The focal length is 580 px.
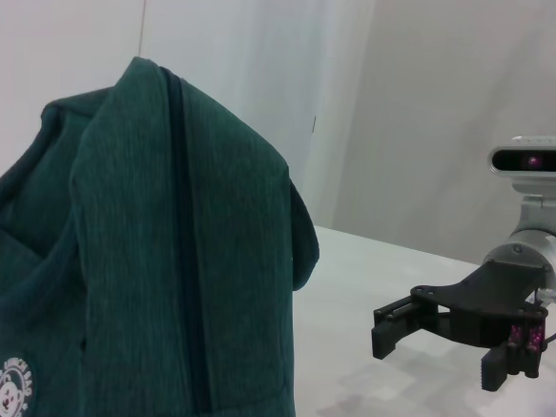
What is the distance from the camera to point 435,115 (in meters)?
1.64

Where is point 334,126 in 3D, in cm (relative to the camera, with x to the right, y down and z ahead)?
(15.0, -21.9, 154.9)

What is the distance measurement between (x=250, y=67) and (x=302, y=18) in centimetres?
22.9

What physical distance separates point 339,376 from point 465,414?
101 mm

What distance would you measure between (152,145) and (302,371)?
0.33m

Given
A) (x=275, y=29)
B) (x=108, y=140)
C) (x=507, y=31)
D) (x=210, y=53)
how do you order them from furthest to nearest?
1. (x=507, y=31)
2. (x=275, y=29)
3. (x=210, y=53)
4. (x=108, y=140)

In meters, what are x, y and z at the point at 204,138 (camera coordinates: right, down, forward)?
(-0.026, -0.025, 0.206)

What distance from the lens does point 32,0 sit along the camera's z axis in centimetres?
56.3

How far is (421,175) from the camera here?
1670mm

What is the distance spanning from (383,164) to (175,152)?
60.23 inches

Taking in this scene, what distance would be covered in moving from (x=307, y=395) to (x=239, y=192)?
0.944 ft

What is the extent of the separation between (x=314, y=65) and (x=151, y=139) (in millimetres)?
1142

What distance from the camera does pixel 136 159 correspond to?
0.20 m

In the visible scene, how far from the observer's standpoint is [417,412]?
45.3cm

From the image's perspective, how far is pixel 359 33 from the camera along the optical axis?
60.84 inches

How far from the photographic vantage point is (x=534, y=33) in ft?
5.06

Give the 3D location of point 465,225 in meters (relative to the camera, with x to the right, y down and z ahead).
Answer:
(0.531, 0.049, 1.663)

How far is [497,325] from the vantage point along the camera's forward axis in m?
0.37

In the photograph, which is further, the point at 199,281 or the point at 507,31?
the point at 507,31

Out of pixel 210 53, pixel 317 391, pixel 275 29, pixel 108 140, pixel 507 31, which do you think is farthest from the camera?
pixel 507 31

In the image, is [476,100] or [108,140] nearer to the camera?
[108,140]

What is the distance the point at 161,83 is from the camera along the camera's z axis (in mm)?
207

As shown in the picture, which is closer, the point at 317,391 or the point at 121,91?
the point at 121,91
